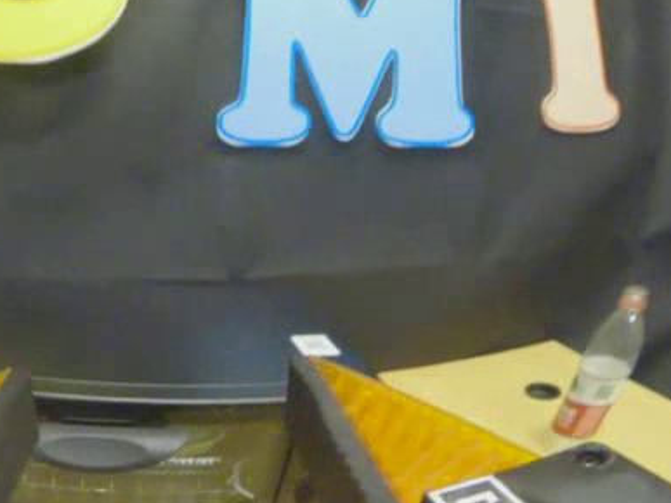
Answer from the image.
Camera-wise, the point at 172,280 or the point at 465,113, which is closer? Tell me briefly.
The point at 172,280, it seems.
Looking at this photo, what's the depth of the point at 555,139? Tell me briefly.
That's 878 mm.
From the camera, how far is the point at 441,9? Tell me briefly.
Close to 751 mm.
